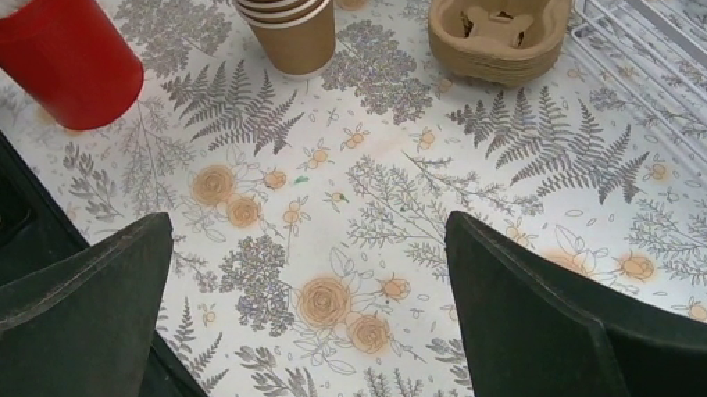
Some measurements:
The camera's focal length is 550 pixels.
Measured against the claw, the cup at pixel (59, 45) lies left.
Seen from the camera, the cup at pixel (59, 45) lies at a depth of 454 millimeters.
